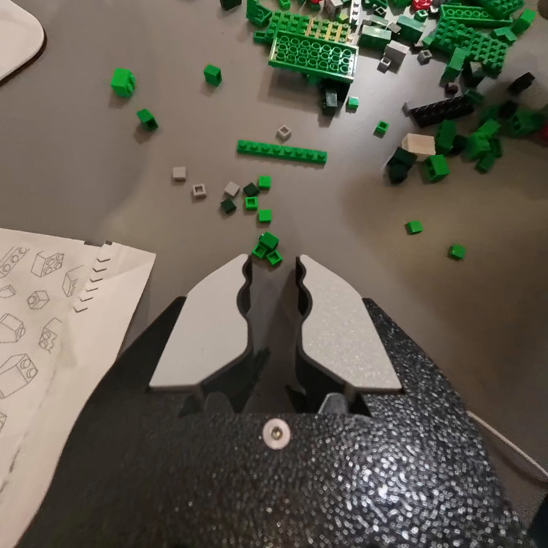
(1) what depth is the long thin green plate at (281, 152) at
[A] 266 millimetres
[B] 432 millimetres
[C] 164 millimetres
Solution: C
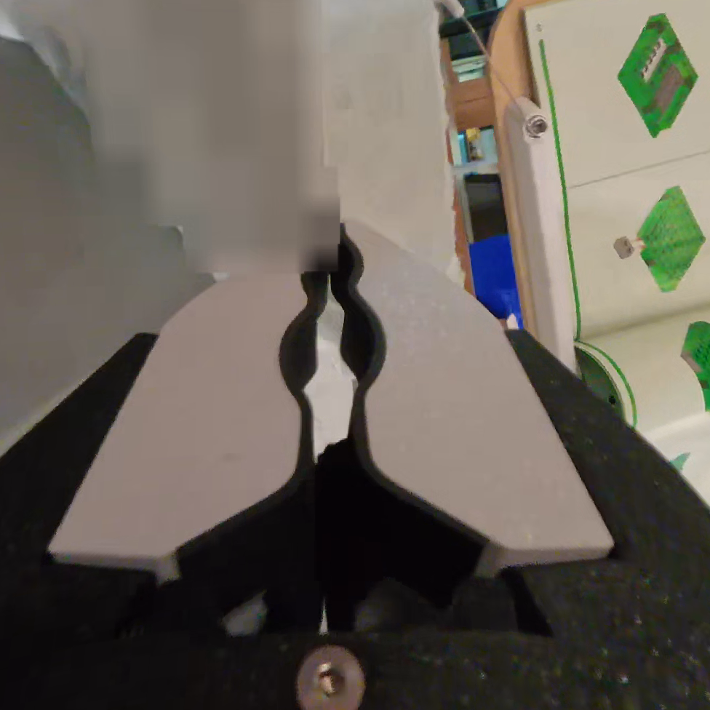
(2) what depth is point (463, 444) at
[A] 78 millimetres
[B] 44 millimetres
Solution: A
